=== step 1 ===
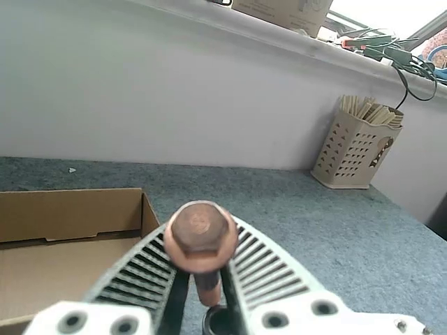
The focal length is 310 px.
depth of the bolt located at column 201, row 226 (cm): 9.9
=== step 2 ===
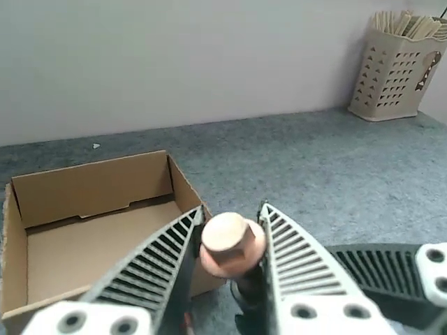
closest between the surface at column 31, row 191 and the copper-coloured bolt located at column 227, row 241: copper-coloured bolt located at column 227, row 241
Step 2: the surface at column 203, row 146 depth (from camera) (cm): 46.9
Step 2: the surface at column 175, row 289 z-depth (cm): 9.1
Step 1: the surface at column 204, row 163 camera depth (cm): 59.5
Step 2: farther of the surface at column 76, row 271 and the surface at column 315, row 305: surface at column 76, row 271
